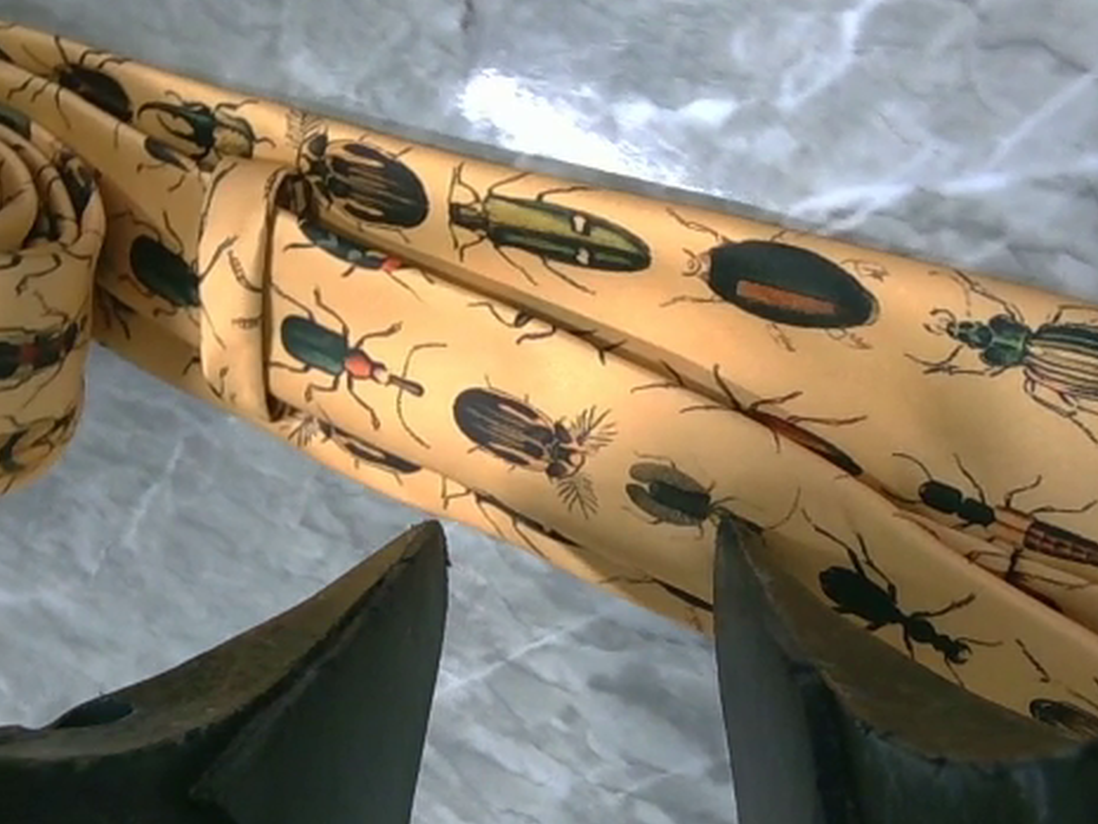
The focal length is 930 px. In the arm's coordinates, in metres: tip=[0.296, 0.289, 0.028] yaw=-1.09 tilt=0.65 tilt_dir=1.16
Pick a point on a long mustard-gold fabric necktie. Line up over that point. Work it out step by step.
Long mustard-gold fabric necktie: at (1070, 501)
Spot straight below the gripper: (591, 531)
Offset right in the image ~ 0.069 m
Offset up in the image ~ 0.017 m
Image right, in the arm's axes = (cos(yaw), sin(yaw)) = (cos(-1.09), sin(-1.09)) = (0.462, -0.887)
Image up, in the arm's axes = (-sin(yaw), cos(yaw)) = (0.887, 0.462)
Move = offset right * image right + offset up * image up = 0.069 * (0.462, -0.887) + 0.017 * (0.887, 0.462) = (0.047, -0.053) m
Target = tip + move = (0.296, 0.289) + (0.047, -0.053) = (0.343, 0.236) m
Distance to move = sqrt(0.047**2 + (-0.053)**2) = 0.071 m
Already lined up (within 0.02 m)? 0.071 >= 0.02, so no
